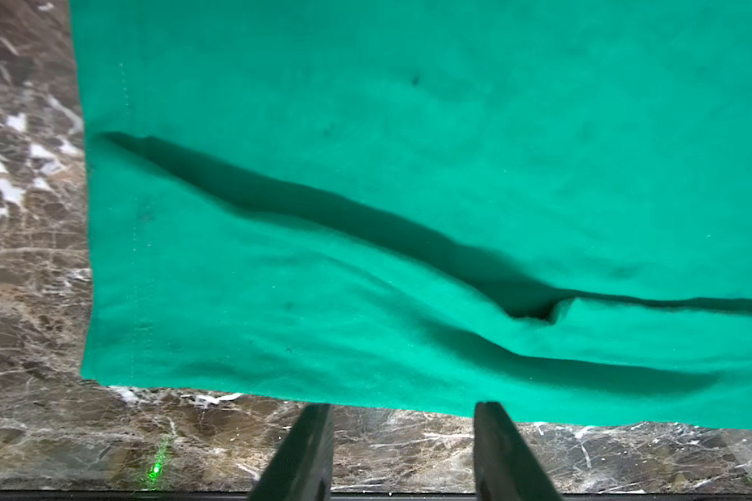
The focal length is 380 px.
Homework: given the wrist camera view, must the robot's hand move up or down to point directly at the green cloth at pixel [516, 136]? up
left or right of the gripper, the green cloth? right
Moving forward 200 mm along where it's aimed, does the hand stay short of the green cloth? no
